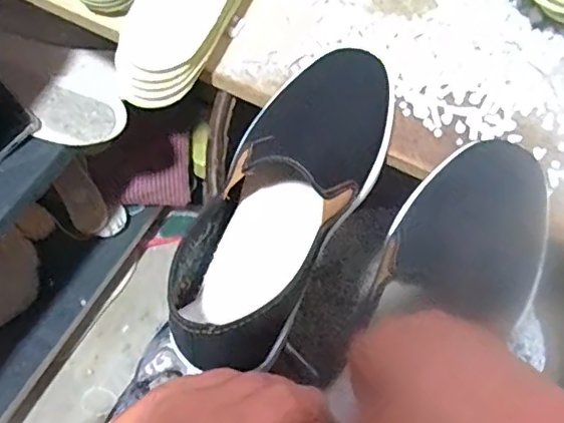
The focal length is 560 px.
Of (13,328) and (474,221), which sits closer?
(474,221)

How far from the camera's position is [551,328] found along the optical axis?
92.2 cm

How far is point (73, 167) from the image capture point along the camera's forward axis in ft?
2.879

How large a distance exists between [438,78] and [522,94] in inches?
2.58

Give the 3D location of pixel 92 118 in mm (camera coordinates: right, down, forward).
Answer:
(-228, -112, 674)

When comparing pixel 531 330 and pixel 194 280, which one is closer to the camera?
pixel 194 280

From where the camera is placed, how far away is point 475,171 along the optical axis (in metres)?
0.372

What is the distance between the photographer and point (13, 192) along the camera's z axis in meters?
0.655

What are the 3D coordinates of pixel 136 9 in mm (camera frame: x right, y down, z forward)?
(-114, -159, 441)

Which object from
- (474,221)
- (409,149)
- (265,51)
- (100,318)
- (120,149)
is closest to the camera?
(474,221)

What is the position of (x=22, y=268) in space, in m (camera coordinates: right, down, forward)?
(-0.426, 0.093, 0.921)

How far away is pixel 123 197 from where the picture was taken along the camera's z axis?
961 mm

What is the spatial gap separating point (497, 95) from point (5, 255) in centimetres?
78.1

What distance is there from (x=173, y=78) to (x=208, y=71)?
5.9 centimetres

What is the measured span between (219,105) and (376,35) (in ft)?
0.469

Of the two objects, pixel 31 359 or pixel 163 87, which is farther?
pixel 31 359

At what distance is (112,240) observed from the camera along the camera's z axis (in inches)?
37.84

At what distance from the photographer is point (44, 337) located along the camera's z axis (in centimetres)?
91.6

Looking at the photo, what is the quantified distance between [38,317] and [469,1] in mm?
790

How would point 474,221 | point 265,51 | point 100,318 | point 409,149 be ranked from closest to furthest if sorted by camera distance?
point 474,221 < point 409,149 < point 265,51 < point 100,318

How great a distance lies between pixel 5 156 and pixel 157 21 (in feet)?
1.095

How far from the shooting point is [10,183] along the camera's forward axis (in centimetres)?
67.7

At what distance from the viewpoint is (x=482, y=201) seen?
366 mm
